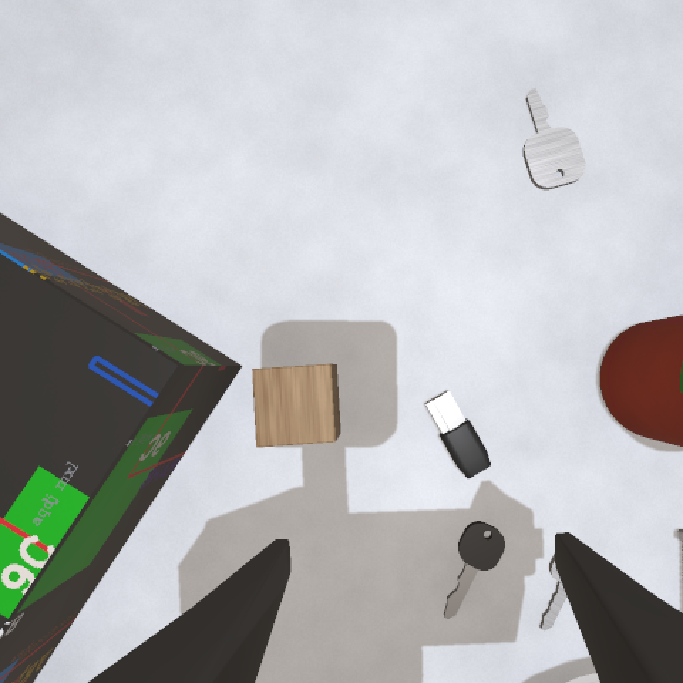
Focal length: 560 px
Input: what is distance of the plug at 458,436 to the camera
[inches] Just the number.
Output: 9.3
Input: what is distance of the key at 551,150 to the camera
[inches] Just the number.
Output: 10.0
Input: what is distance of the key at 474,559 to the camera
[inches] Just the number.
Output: 9.6
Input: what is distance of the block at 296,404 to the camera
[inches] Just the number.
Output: 8.5
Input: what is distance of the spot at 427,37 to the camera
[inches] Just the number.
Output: 10.1
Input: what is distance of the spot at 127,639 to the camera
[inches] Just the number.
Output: 9.3
